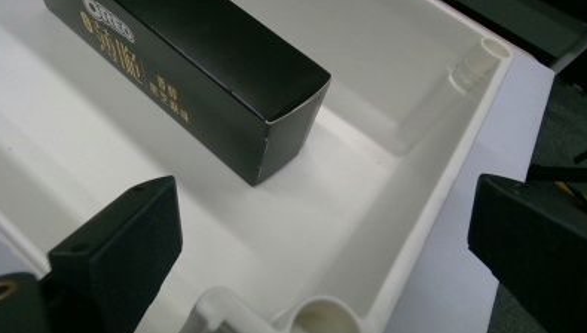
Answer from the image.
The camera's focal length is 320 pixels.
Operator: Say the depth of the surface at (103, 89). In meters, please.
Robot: about 0.187 m
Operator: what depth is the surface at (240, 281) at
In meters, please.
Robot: about 0.148 m
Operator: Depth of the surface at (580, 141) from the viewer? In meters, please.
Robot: about 1.699 m
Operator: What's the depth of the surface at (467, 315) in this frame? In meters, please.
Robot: about 0.169 m
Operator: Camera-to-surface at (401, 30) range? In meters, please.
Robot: about 0.195 m
